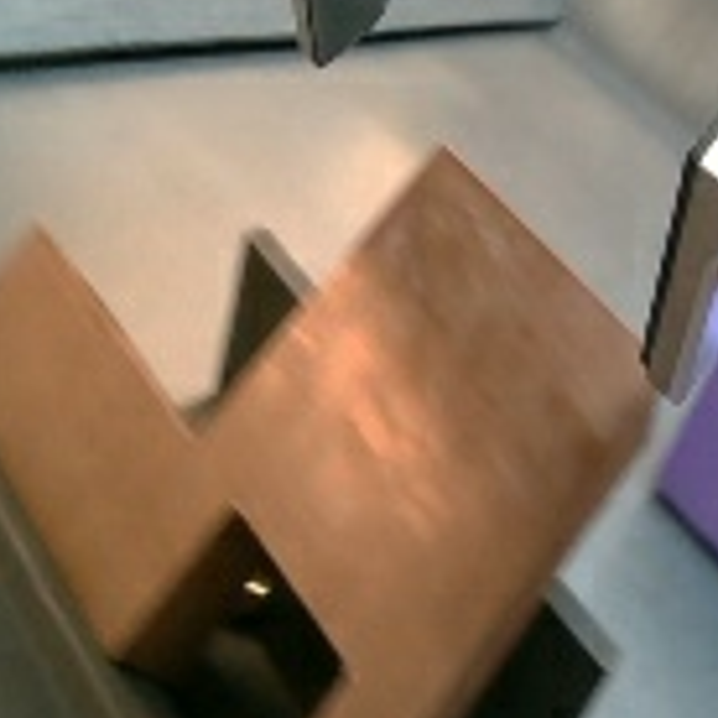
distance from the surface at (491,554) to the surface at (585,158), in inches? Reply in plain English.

13.7 inches

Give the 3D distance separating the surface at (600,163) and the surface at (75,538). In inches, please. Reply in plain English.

Somewhere around 14.6 inches.

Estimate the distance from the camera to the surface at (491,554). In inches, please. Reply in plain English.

The camera is 5.7 inches from the surface at (491,554).

